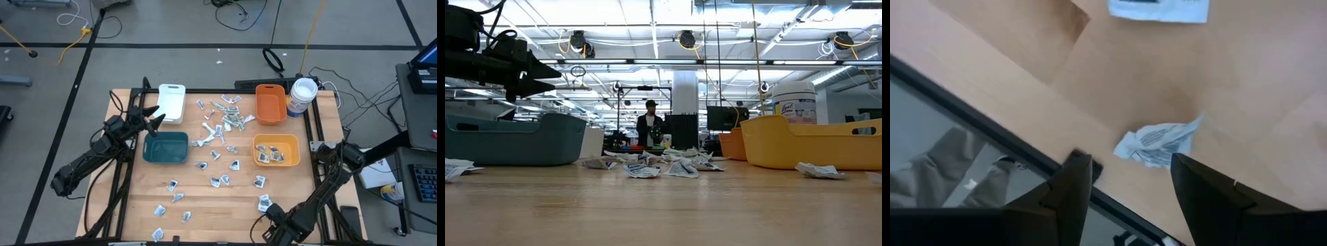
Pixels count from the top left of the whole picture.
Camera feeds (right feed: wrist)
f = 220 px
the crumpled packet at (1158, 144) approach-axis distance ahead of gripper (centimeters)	2.2
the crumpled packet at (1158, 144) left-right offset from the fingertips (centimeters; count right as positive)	1.8
